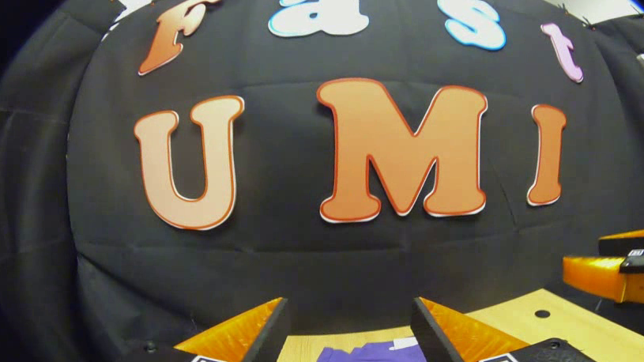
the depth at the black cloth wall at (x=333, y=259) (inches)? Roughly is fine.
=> Looks like 22 in.
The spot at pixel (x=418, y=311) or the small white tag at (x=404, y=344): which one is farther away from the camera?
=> That's the small white tag at (x=404, y=344).
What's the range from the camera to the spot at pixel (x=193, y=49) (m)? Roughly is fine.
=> That's 0.55 m.
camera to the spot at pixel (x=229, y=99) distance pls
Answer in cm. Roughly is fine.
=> 53 cm from the camera.
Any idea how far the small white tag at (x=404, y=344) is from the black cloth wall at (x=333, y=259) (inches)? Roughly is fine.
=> I get 13 in.
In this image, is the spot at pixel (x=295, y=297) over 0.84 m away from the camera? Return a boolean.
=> False
